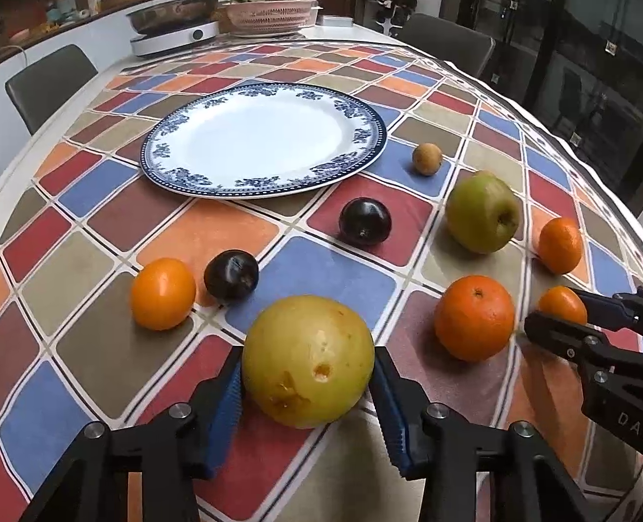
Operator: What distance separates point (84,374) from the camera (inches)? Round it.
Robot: about 4 in
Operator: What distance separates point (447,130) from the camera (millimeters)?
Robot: about 298 mm
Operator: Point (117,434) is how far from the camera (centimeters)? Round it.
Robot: about 6 cm
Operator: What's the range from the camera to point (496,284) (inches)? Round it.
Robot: about 5 in
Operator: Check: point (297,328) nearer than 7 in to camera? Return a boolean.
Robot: true
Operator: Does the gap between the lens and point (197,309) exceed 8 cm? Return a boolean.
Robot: true
